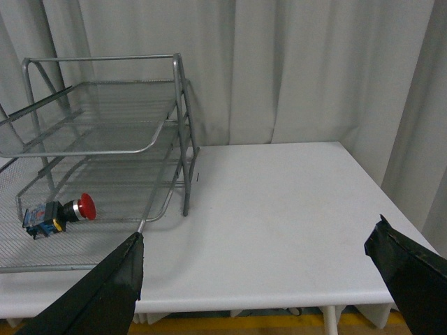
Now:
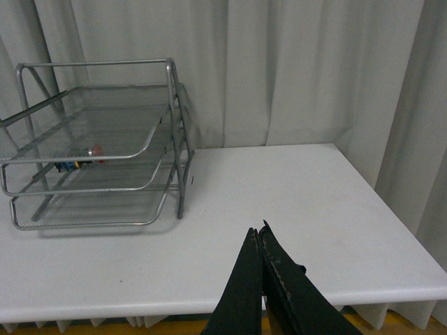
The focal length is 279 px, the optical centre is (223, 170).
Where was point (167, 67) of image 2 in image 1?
[174, 62]
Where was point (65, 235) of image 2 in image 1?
[70, 231]
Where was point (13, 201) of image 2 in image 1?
[19, 196]
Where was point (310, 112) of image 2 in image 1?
[317, 109]
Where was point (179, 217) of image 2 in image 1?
[184, 214]
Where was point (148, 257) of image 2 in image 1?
[154, 254]
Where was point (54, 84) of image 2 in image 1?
[59, 79]
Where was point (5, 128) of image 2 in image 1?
[11, 123]
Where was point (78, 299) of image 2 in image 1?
hidden
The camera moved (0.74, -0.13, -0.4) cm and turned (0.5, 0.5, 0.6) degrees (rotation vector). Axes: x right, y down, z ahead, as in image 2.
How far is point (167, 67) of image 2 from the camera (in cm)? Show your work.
Same point in image 1: (174, 62)
Lens distortion: small
Corrected for the turn = (174, 62) rotated by (-0.5, -0.5, -0.6) degrees = (171, 65)
Disparity in x = 171 − 167 = 4 px, too small to triangulate
Depth ≈ 48.6 cm
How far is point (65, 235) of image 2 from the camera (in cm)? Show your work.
Same point in image 1: (70, 231)
Lens distortion: small
Corrected for the turn = (70, 231) rotated by (-0.5, -0.5, -0.6) degrees = (67, 235)
Disparity in x = 67 − 65 = 2 px, too small to triangulate
Depth ≈ 48.8 cm
